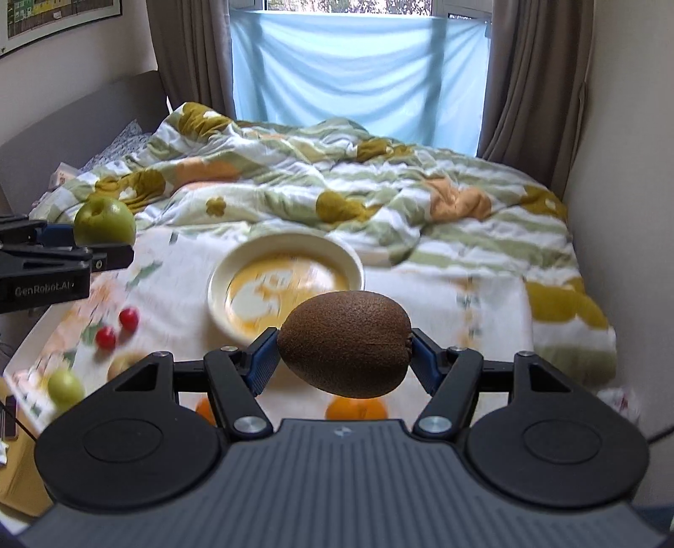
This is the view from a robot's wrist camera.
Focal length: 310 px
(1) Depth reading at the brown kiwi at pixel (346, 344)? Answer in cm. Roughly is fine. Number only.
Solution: 11
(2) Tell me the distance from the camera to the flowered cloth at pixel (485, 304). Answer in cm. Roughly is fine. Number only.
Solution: 38
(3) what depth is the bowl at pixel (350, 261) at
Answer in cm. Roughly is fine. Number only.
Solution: 40
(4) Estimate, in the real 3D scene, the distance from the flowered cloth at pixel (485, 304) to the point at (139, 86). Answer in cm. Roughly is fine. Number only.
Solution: 176
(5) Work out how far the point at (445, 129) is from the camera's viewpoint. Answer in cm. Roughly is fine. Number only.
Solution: 136
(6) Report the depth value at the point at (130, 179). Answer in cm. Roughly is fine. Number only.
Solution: 92
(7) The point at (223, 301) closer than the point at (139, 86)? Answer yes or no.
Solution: Yes.
